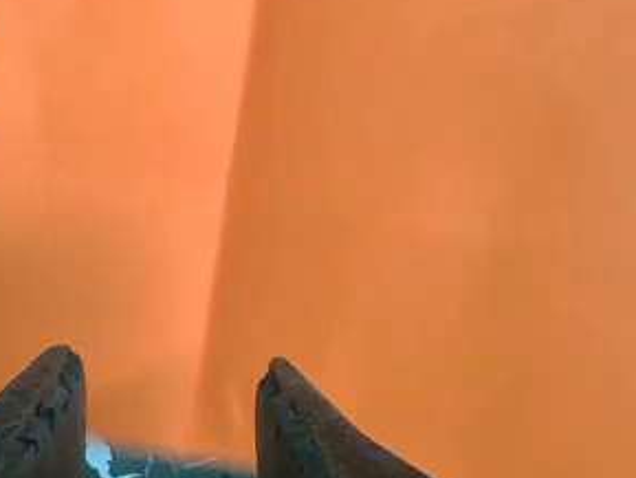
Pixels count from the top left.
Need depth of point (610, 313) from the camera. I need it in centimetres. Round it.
19
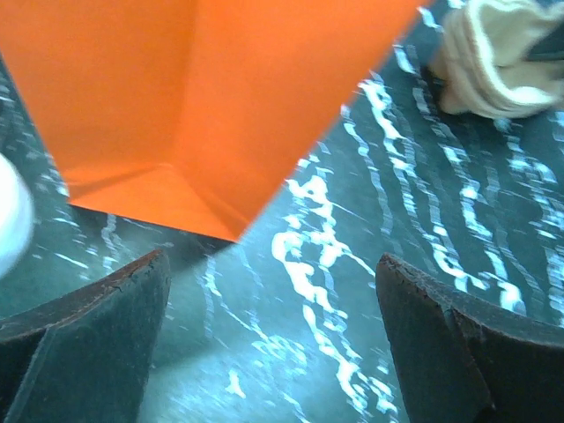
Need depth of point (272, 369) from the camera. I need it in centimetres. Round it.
25
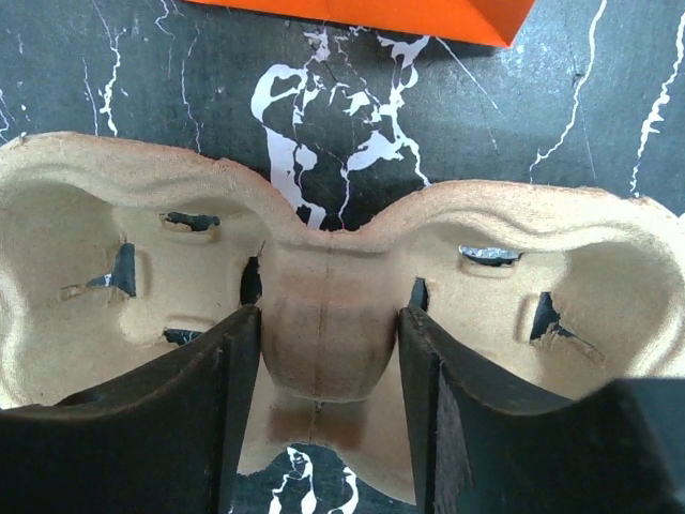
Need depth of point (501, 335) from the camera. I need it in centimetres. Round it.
17
